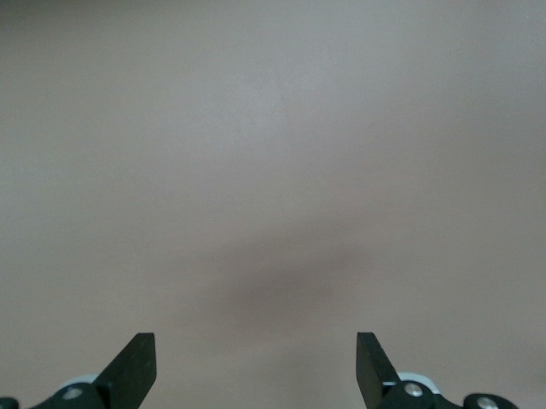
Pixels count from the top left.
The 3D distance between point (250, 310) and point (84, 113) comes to 433 millimeters.
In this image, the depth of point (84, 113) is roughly 564 millimeters.
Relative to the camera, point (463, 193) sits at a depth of 578 millimeters.
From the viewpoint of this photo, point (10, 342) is 615 millimeters away.
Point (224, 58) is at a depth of 552 millimeters.
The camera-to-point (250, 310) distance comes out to 606 millimeters.
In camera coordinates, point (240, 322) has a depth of 609 millimeters.
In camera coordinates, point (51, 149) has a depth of 571 millimeters.
